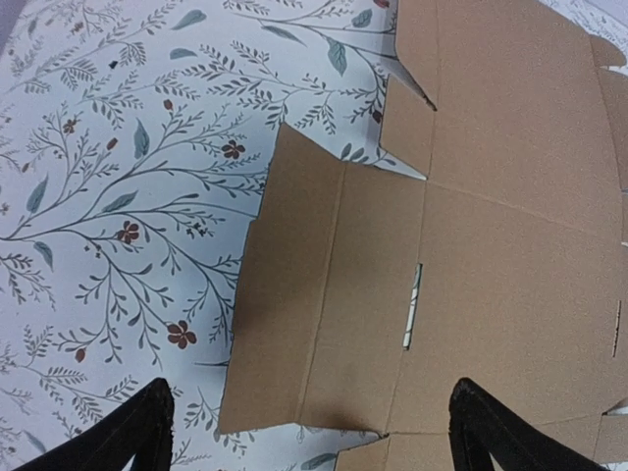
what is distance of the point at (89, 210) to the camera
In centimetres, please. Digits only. 20.0
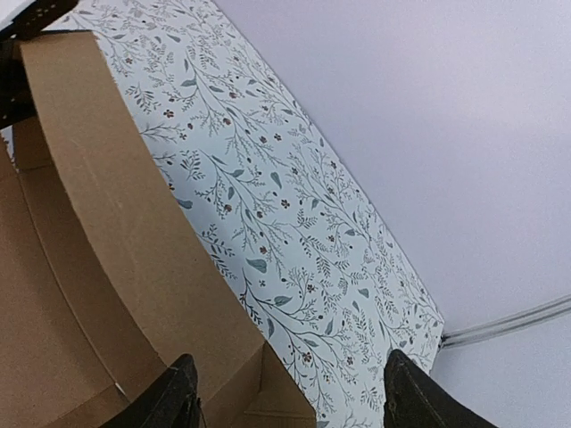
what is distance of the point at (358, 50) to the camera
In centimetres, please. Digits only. 54.0
